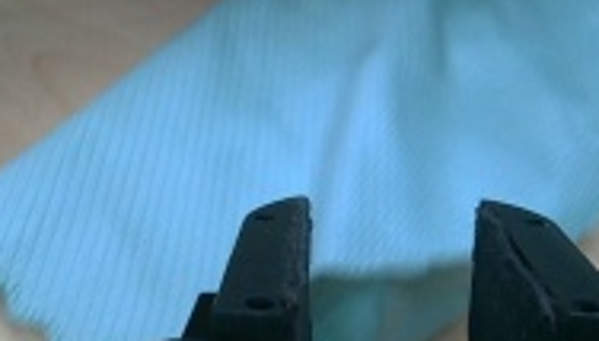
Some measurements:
Operator: what is distance of the point at (266, 240) to the camera
Robot: 3.5 inches
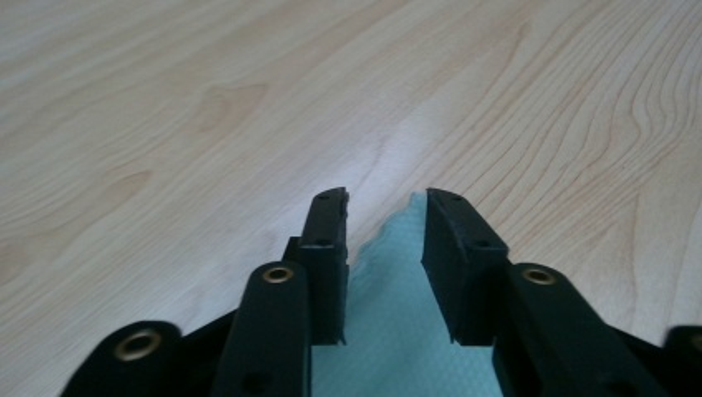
Operator: what is distance of the point at (123, 253) to the camera
Robot: 5.4 inches
